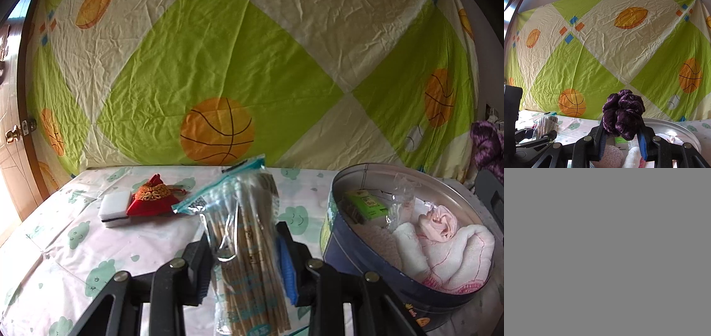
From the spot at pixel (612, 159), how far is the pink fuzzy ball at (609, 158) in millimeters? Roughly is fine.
7 mm
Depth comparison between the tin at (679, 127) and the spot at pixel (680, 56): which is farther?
The spot at pixel (680, 56)
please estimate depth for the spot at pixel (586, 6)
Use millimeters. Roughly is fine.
411 mm
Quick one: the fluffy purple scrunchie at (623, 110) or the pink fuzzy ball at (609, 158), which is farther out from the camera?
The pink fuzzy ball
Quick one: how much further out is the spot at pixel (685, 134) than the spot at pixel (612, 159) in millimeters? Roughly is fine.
28 mm
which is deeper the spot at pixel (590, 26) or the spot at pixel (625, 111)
The spot at pixel (590, 26)
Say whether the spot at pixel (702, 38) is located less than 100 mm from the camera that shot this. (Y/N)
N
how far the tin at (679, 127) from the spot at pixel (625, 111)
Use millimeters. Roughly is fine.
254 mm
